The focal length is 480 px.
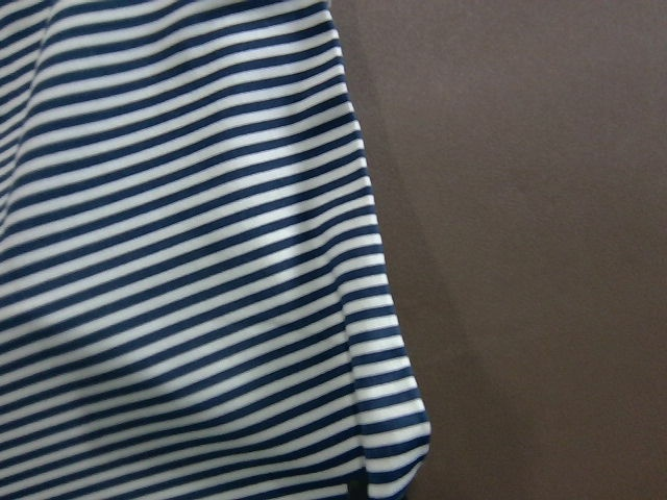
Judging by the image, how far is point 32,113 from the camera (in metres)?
0.146

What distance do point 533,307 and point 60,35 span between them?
0.170 meters

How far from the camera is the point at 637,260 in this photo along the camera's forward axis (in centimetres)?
15.4

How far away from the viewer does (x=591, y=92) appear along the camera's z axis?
0.508ft

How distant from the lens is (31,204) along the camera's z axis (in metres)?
0.143

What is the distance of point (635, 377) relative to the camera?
15.4cm

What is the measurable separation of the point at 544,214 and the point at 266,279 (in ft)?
0.301

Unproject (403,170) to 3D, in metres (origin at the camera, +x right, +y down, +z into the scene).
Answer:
(0.023, -0.026, 0.160)

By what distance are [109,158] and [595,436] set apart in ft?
0.581

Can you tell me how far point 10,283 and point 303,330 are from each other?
0.283ft

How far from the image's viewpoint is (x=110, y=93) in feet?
0.490

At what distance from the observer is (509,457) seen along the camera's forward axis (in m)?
0.157

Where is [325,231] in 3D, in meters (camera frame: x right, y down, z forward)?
(-0.003, -0.005, 0.150)

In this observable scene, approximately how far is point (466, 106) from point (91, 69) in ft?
0.389

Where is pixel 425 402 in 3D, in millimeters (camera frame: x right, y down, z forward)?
(30, 51, 160)

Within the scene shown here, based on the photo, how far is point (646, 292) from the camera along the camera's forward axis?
0.154m

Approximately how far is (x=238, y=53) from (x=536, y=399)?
0.147 metres

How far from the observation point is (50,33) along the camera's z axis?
0.147 meters
